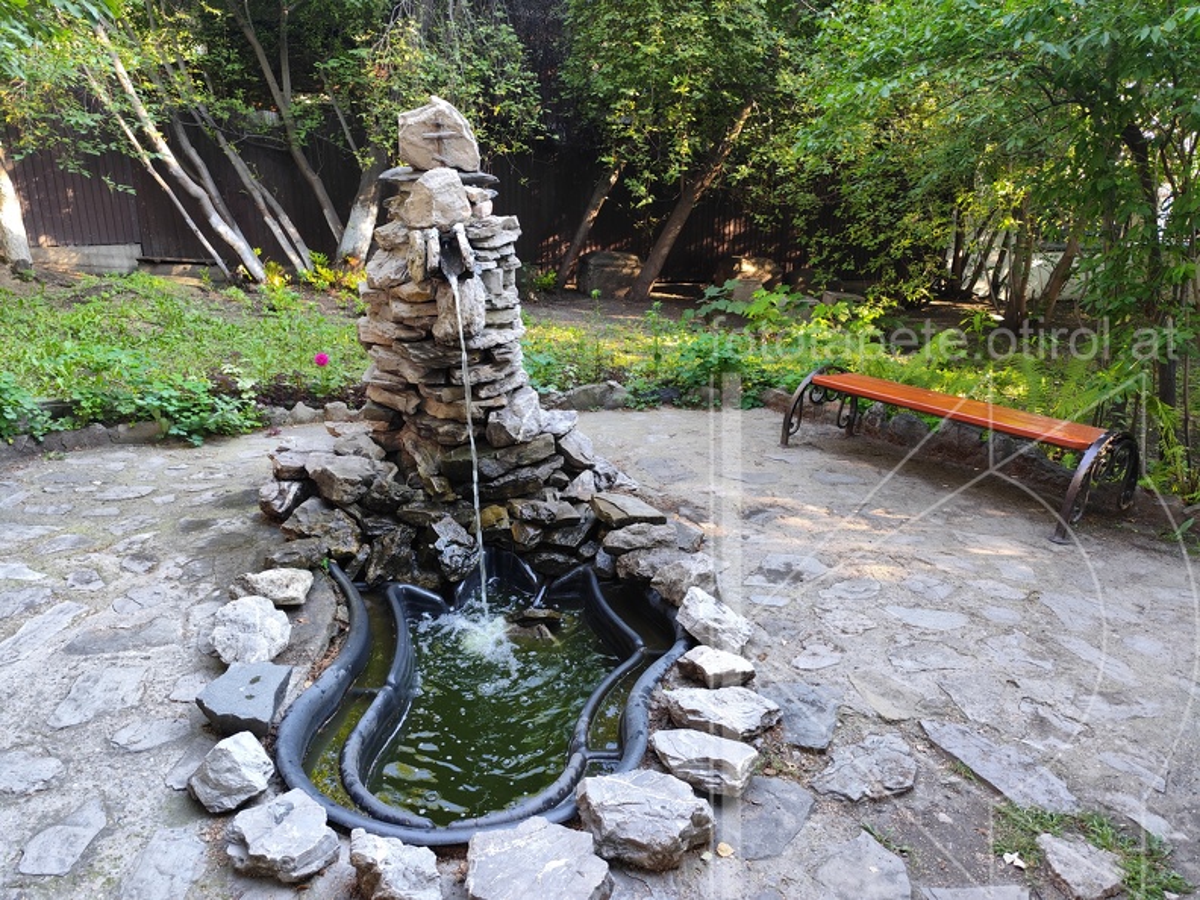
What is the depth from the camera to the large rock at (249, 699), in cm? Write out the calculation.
Edges: (195, 699), (283, 699)
True span across the line of sight ≈ 26.8 cm
Span in the image = 283 - 195 = 88 px
Focal length ≈ 800 px
Distance from the camera = focal length * true span / span in the image = 800 * 26.8 / 88 = 243.6 cm
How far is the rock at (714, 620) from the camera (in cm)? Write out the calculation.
Edges: (681, 603), (745, 645)
True span across the line of sight ≈ 28.7 cm
Span in the image = sqrt((745 - 681)^2 + (645 - 603)^2) = 77 px
Distance from the camera = focal length * true span / span in the image = 800 * 28.7 / 77 = 298.2 cm
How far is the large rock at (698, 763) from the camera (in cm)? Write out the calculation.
Edges: (650, 742), (754, 769)
True span across the line of sight ≈ 30.5 cm
Span in the image = sqrt((754 - 650)^2 + (769 - 742)^2) = 107 px
Distance from the camera = focal length * true span / span in the image = 800 * 30.5 / 107 = 228.0 cm
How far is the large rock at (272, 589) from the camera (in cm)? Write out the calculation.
Edges: (230, 587), (311, 587)
True span across the line of sight ≈ 33.0 cm
Span in the image = 311 - 230 = 81 px
Distance from the camera = focal length * true span / span in the image = 800 * 33.0 / 81 = 325.9 cm
